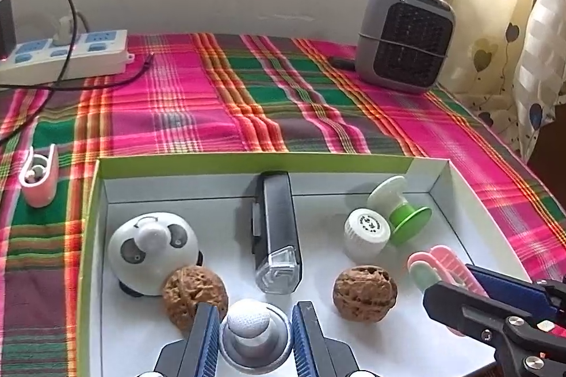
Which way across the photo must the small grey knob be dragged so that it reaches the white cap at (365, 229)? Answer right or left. Right
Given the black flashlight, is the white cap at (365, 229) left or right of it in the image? Right
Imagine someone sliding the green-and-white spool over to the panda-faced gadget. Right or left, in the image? Left
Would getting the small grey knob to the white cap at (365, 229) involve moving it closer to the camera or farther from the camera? Farther
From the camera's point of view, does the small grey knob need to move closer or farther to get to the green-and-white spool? Farther
